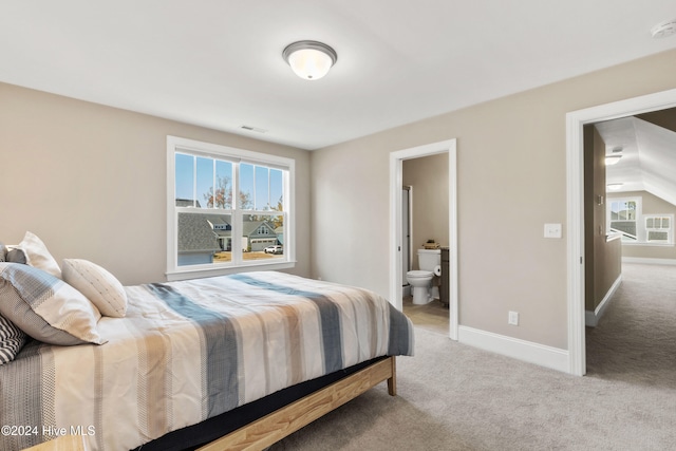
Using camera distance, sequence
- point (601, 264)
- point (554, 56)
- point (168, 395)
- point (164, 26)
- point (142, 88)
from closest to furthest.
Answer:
point (168, 395)
point (164, 26)
point (554, 56)
point (142, 88)
point (601, 264)

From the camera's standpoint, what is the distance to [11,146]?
8.73 feet

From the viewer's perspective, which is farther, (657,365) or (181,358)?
(657,365)

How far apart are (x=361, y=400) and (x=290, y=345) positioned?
87 centimetres

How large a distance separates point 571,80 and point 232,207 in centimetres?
387

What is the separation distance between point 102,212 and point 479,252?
384 cm

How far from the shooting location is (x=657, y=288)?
5609mm

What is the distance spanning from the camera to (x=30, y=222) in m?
2.73

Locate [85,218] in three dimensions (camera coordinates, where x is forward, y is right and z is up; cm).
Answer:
(300, -247, 7)

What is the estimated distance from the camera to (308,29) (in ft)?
6.40

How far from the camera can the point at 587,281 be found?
359 cm

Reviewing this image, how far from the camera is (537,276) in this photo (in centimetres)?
279

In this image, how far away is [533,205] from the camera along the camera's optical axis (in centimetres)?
280

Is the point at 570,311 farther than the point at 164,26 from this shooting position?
Yes

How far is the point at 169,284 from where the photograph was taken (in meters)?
2.54

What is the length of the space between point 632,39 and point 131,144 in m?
4.37

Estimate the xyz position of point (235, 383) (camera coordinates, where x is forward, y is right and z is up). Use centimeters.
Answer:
(145, -49, -75)

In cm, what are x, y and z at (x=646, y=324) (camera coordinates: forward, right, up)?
(368, 370, -119)

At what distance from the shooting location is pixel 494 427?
73.5 inches

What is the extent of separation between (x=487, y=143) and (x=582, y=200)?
0.97 m

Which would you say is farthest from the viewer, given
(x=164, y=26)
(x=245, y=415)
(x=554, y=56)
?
(x=554, y=56)

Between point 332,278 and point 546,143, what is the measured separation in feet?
10.3

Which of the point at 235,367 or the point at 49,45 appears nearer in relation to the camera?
the point at 235,367
